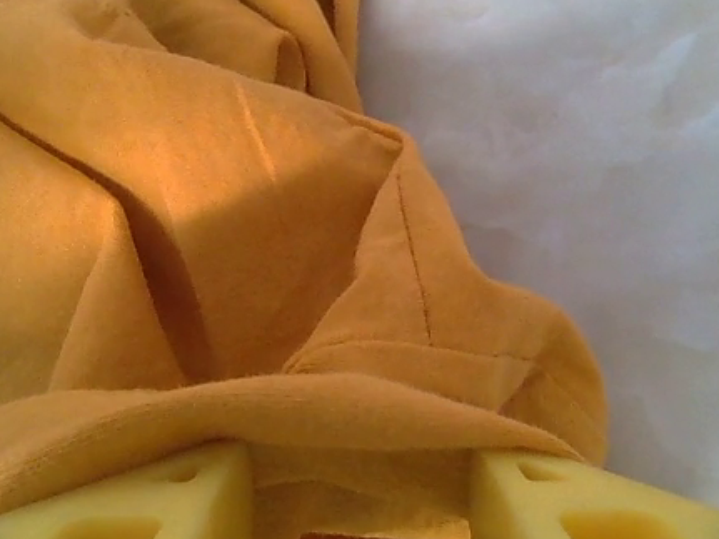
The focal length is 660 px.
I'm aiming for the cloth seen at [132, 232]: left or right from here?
left
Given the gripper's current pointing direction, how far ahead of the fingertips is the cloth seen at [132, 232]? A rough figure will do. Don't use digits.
fifty-two millimetres
